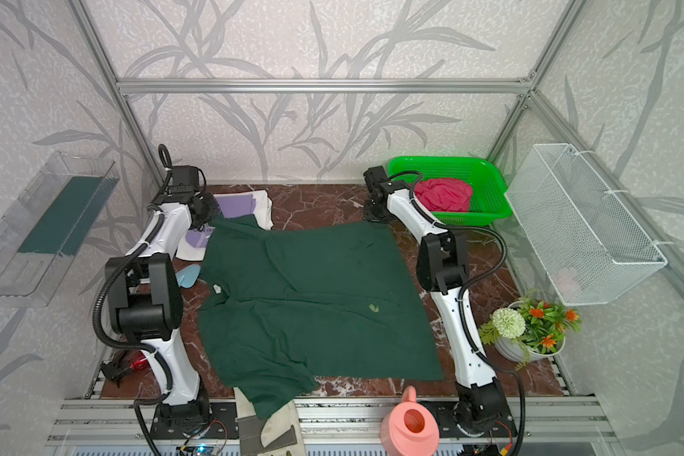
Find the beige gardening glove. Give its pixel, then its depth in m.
(273, 449), 0.711 m
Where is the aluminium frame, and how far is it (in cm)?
(546, 421), 76.6 cm
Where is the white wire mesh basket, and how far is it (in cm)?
(606, 258), 61.2 cm
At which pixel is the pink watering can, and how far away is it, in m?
(409, 432), 0.635 m
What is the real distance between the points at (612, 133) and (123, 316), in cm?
105.2
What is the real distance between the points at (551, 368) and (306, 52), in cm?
103.5
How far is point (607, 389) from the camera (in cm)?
75.4
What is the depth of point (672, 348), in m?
0.624
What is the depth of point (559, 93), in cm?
90.2
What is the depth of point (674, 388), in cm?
62.1
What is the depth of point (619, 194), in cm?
70.1
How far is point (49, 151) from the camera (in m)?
0.747
